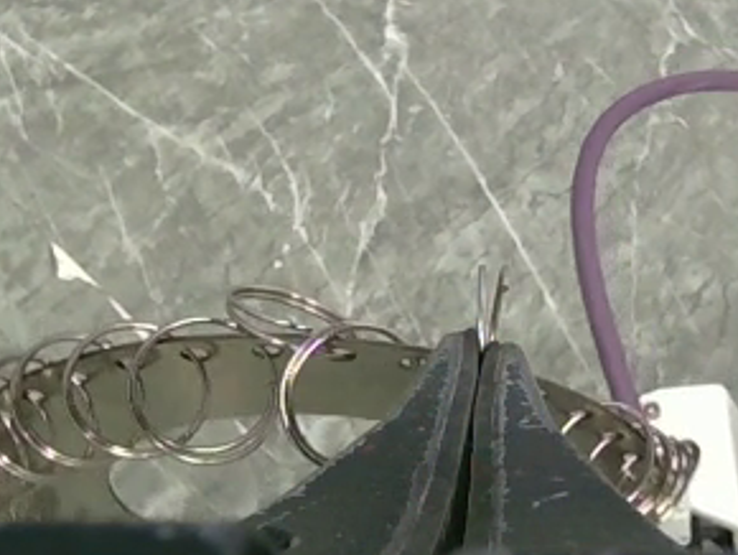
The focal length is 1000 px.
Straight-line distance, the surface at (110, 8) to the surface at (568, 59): 27 cm.
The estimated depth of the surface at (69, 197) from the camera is 48 cm.
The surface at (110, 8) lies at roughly 55 cm from the camera.
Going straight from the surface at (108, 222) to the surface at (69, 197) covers 2 cm.
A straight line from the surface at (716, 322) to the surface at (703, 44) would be 23 cm long.
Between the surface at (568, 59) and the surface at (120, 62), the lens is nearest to the surface at (120, 62).
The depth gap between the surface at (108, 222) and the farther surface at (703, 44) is 17 cm.
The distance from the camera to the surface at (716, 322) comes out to 53 cm.
